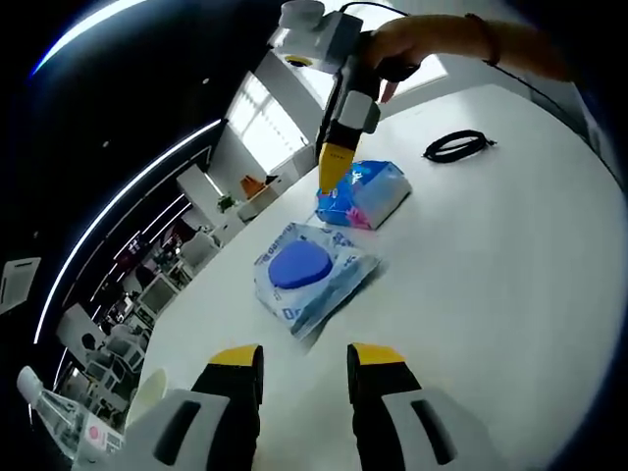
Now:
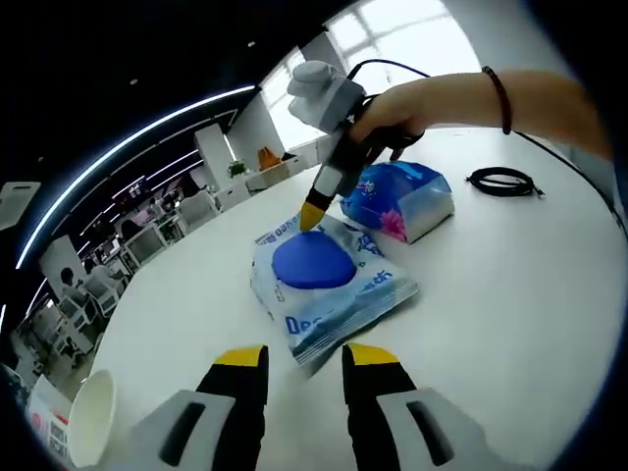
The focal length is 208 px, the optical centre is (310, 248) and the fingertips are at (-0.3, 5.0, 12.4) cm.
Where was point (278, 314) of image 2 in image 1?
[278, 310]
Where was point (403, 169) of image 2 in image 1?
[355, 169]
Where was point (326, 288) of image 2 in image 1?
[312, 283]
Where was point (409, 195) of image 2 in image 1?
[362, 190]
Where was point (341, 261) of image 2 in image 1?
[322, 258]
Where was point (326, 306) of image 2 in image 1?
[312, 294]
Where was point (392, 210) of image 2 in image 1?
[352, 207]
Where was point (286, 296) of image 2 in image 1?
[282, 296]
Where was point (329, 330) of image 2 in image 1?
[315, 310]
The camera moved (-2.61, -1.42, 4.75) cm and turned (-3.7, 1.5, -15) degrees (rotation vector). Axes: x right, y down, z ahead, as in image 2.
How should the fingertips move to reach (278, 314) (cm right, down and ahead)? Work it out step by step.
In image 1: (278, 310)
Lens distortion: small
With the camera's turn undone = (278, 310) rotated by (3.7, -1.5, 15) degrees = (260, 285)
Parallax in y = 285 - 314 = -29 px
Pixels from centre = 285 - 248 = 37 px
Depth = (focal length * move down - pixels from centre * move ahead) / parallax = (208 * (-1.42) - 37 * 4.75) / (-29) = (-295.36 - 175.75) / (-29) = -471.11 / (-29) = 16.2 cm
Right of the camera ~ -2.7 cm
Down from the camera ~ 5.4 cm
From the fingertips = (right, down, depth) - fingertips = (-2.7, 5.4, 16.2) - (-0.3, 5.0, 12.4) = (-2.4, 0.4, 3.8) cm
Between the fingers? no
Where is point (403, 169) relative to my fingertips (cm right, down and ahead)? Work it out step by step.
In image 1: (355, 169)
Lens distortion: too large to triangulate
Estimated depth ~ 21.2 cm
Right of the camera ~ 10.8 cm
Down from the camera ~ -9.2 cm
From the fingertips = (right, down, depth) - fingertips = (10.8, -9.2, 21.2) - (-0.3, 5.0, 12.4) = (11.1, -14.2, 8.8) cm
Between the fingers? no
